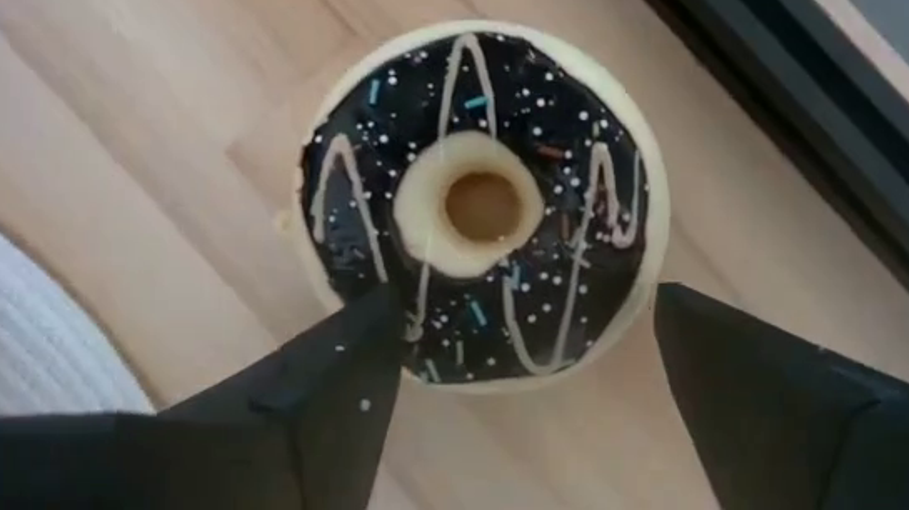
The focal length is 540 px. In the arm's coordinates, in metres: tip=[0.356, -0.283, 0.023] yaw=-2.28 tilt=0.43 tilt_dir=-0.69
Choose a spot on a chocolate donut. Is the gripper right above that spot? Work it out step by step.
Chocolate donut: pixel (482, 205)
Going straight down, the gripper lands at: (540, 307)
Offset right in the picture ≈ -0.013 m
Offset up in the picture ≈ 0.021 m
Picture right, in the arm's axes = (cos(yaw), sin(yaw)) = (cos(-2.28), sin(-2.28)) = (-0.651, -0.759)
Picture up, in the arm's axes = (-sin(yaw), cos(yaw)) = (0.759, -0.651)
Move = offset right · picture right + offset up · picture up = -0.013 · (-0.651, -0.759) + 0.021 · (0.759, -0.651) = (0.024, -0.004) m
Goal = tip + move = (0.356, -0.283) + (0.024, -0.004) = (0.380, -0.287) m
Distance to move = √(0.024² + (-0.004)²) = 0.024 m
Lined up (within 0.02 m)? 0.024 ≥ 0.02, so no
